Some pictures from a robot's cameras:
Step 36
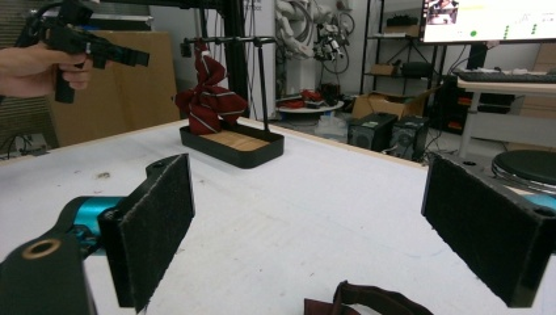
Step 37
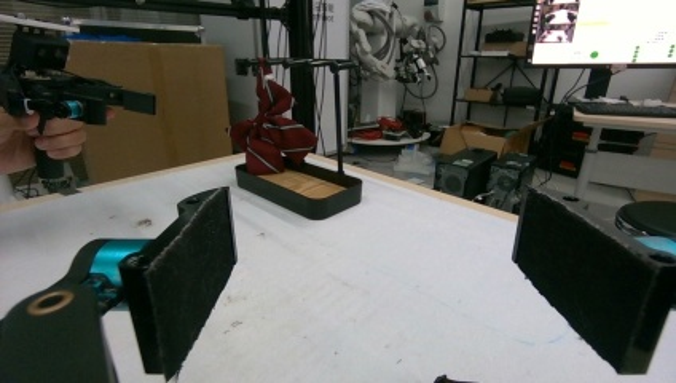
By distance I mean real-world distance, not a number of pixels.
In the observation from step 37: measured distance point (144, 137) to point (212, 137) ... 356 mm
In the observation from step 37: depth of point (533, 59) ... 1489 mm
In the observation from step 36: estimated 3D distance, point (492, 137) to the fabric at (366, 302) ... 1807 mm
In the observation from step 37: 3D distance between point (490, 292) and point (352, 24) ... 2690 mm
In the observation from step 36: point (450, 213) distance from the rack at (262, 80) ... 441 mm
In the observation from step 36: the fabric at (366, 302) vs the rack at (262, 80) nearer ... the fabric
